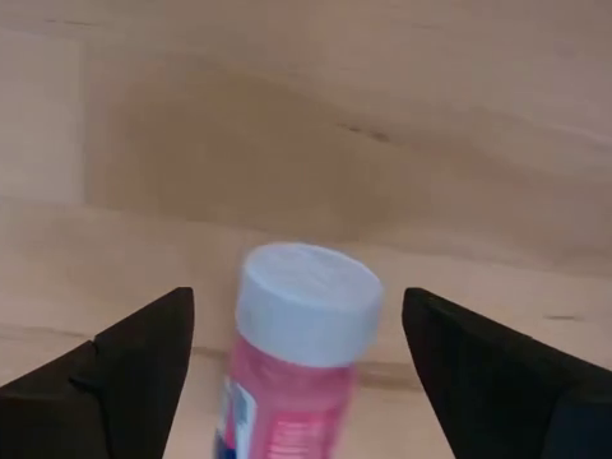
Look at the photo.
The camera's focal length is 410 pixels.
What is the range offset of the spot at pixel (87, 184) behind the spot at pixel (440, 309) in meters? Round it. It's 0.02 metres deeper.
please estimate depth for the spot at pixel (388, 51)
Give it in meters. Round it. Roughly 0.11 metres.
Find the depth of the pink medicine bottle located at (300, 371). Give it in meters. Round it. The depth is 0.09 metres.
From where this photo was taken, how far away is the spot at pixel (202, 318) in meters? Round it. About 0.14 metres.
